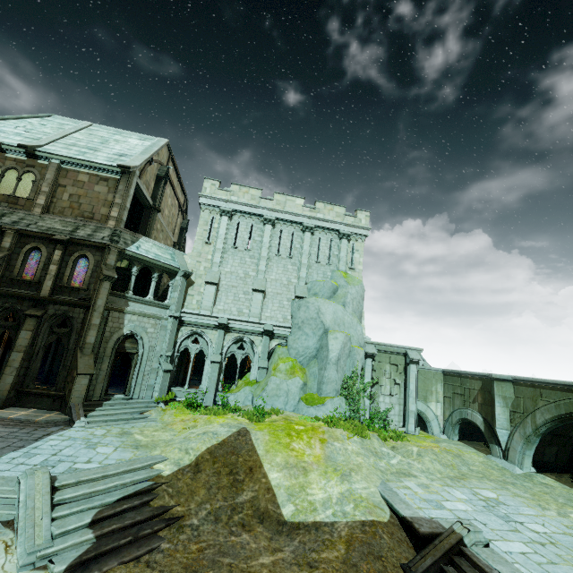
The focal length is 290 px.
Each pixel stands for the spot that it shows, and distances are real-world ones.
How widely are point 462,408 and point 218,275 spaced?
63.8 ft

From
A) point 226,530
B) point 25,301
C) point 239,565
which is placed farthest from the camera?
point 25,301

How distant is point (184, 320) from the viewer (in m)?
19.7

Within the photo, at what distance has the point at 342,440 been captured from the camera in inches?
550

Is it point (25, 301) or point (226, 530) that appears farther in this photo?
point (25, 301)

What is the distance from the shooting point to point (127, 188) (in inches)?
737

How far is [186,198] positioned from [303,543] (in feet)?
108

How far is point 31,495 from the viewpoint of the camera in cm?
753

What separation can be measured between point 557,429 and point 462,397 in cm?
523

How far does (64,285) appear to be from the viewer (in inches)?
623

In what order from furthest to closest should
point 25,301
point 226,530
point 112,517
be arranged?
point 25,301 > point 226,530 > point 112,517

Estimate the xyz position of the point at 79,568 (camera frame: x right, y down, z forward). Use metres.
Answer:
(-4.80, 6.52, 6.64)

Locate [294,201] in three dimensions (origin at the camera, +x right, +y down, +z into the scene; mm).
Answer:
(622, -6917, 23422)

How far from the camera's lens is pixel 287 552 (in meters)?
8.30

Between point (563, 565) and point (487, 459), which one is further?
point (487, 459)

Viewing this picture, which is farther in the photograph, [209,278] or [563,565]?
[209,278]

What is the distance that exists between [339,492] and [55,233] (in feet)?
63.5

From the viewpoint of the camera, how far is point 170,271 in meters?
19.8

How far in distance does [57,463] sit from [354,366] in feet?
50.0

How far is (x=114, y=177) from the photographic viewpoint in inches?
741

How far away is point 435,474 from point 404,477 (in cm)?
204

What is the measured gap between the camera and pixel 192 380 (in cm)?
2947

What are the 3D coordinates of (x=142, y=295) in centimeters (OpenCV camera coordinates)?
(-1142, 68, 2277)
